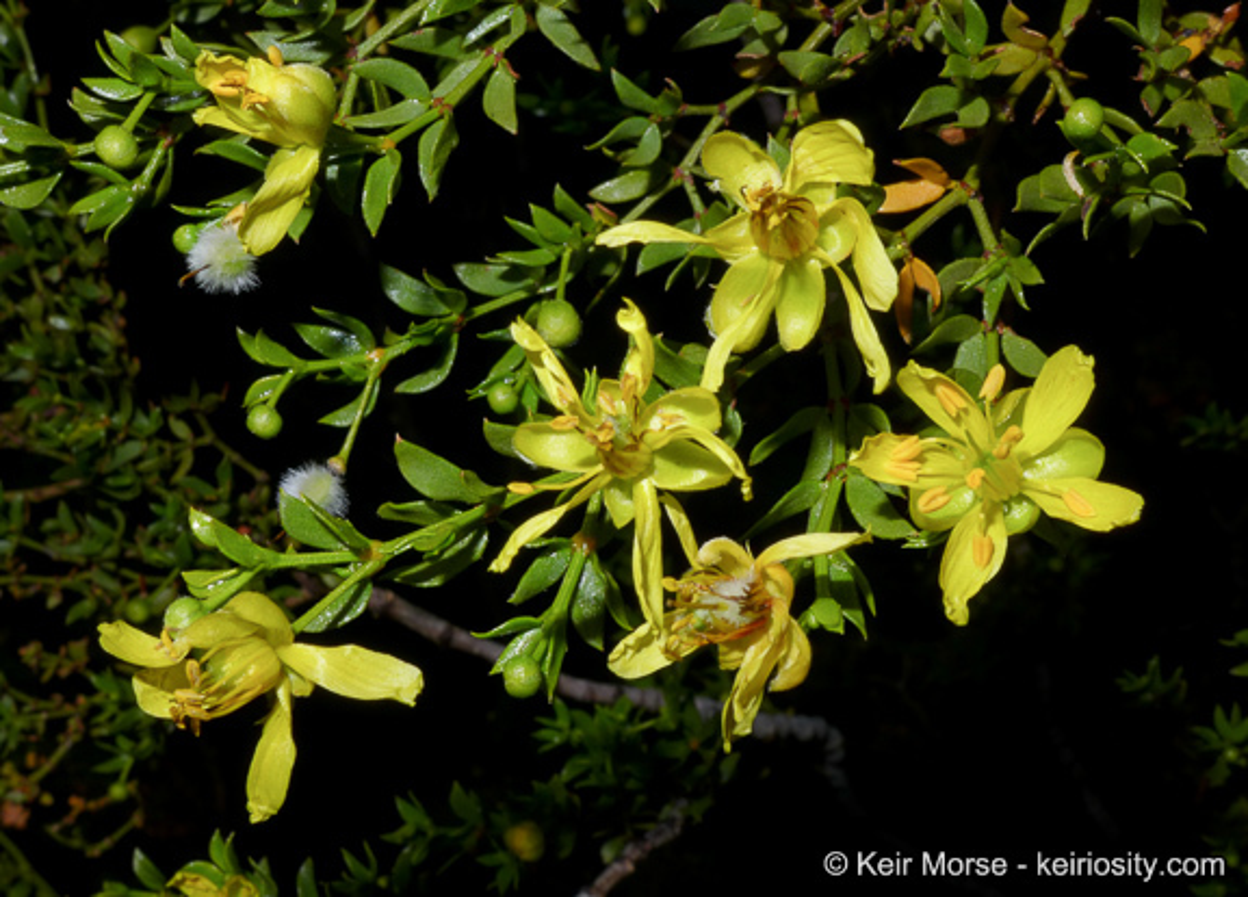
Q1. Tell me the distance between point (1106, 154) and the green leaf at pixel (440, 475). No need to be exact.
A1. 2 inches

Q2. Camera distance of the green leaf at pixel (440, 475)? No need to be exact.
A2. 4 inches

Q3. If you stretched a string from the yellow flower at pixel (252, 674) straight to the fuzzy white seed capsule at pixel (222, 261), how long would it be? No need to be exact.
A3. 1 inch

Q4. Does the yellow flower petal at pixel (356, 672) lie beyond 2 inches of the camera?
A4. yes

